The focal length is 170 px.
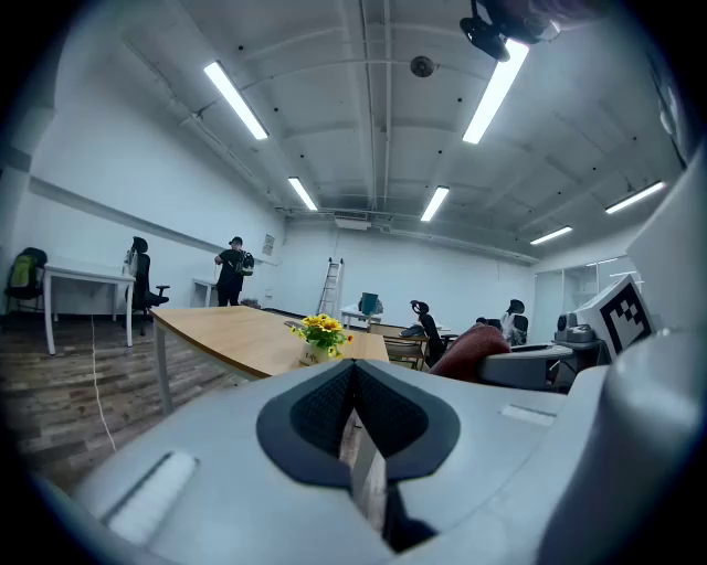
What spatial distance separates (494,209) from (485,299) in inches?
105.18

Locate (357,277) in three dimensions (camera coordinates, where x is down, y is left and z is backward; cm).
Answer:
(-3.3, -11.2, -485.6)

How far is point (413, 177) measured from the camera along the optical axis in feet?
10.750

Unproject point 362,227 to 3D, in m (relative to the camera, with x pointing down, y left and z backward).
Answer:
(-1.490, -0.274, -4.743)

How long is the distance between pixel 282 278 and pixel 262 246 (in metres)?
1.240

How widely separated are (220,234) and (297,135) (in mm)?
2465

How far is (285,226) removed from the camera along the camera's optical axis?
5.279 meters

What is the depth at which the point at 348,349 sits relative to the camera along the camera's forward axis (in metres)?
0.778

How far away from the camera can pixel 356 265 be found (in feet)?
16.113

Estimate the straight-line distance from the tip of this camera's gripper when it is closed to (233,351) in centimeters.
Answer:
62.2

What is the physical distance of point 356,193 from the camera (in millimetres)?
4091

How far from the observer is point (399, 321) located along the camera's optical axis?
455.0 centimetres

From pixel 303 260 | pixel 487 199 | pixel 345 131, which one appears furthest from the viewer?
pixel 303 260

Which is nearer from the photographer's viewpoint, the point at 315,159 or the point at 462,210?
the point at 315,159

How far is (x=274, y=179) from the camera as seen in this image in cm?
347.0

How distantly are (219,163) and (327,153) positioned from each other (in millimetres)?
2175

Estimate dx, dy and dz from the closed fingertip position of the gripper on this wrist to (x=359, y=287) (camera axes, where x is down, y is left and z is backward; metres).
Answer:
(0.204, -0.167, -4.698)

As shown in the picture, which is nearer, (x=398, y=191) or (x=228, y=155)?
(x=228, y=155)

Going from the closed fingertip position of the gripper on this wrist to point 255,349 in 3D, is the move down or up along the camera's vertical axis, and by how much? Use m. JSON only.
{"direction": "down", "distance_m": 0.225}

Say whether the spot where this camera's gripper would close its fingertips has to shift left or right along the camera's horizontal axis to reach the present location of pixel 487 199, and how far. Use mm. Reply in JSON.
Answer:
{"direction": "right", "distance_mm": 3415}

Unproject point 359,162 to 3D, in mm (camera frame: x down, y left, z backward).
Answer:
(-2365, -123, -2988)

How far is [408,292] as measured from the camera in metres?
4.625

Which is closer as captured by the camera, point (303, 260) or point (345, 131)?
point (345, 131)

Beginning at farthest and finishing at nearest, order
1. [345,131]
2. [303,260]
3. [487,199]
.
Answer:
[303,260] → [487,199] → [345,131]

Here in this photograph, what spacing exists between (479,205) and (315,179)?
14.341ft

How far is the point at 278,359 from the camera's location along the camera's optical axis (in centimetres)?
53.7

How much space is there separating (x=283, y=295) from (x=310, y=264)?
133.2 centimetres
